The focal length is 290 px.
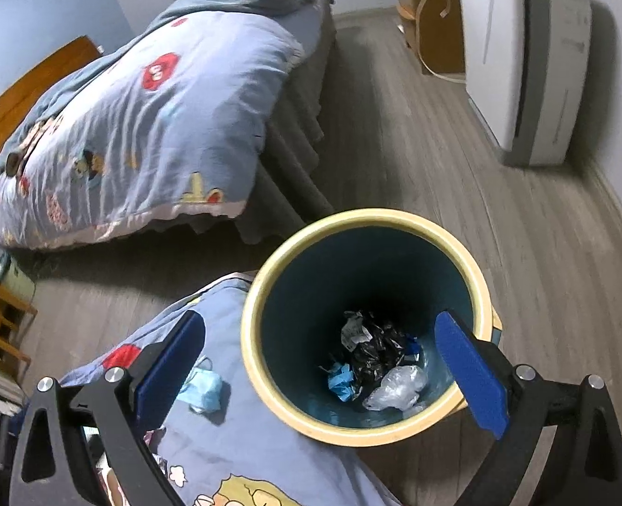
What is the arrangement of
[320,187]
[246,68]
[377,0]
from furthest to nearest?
1. [377,0]
2. [320,187]
3. [246,68]

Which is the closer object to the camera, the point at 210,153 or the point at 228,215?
the point at 210,153

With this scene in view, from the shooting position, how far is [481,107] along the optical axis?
0.685 m

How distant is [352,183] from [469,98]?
56.2 centimetres

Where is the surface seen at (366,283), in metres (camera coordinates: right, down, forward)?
(0.081, 0.046, 0.420)

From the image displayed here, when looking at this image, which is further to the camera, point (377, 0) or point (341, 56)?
point (377, 0)

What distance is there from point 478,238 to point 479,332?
40.3 cm

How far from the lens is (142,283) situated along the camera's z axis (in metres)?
0.767

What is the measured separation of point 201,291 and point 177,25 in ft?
1.654

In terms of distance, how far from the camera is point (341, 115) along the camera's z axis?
96.4 centimetres

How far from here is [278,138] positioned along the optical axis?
1.440ft

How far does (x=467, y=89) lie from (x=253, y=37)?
0.809 m

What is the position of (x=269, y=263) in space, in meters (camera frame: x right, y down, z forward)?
(-0.049, 0.012, 0.338)

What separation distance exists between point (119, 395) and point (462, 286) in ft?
0.991

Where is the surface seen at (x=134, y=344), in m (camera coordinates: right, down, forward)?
(-0.263, 0.139, 0.353)

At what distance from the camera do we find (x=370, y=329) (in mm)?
439

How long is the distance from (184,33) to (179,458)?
2.122ft

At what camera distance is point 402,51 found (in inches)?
48.42

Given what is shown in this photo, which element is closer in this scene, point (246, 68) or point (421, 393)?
point (246, 68)

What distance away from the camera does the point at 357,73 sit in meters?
1.159

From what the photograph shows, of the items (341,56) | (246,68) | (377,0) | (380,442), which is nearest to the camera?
(380,442)

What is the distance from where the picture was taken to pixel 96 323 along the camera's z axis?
29.18 inches

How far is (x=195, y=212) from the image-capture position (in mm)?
348
